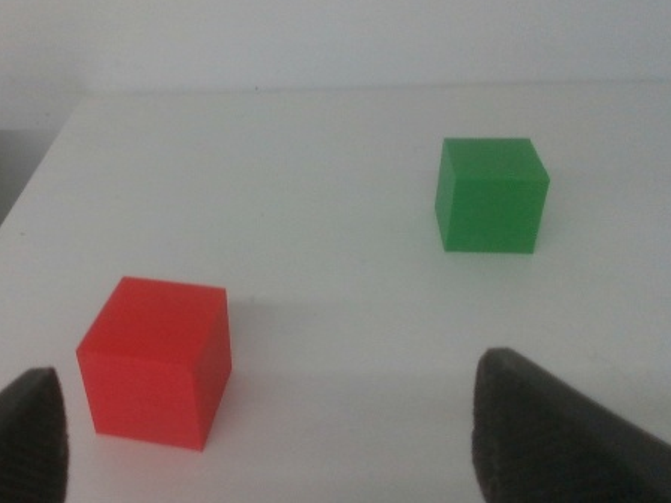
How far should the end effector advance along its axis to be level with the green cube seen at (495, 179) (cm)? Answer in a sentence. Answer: Only counting the approach direction, the green cube seen at (495, 179) is forward of the fingertip plane by 25.8 centimetres.
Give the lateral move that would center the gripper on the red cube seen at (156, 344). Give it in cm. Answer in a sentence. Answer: Compared with the fingertips, the red cube seen at (156, 344) sits off to the side by 4.5 centimetres to the left.
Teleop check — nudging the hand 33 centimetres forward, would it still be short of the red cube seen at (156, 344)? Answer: no
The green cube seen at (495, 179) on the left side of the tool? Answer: no
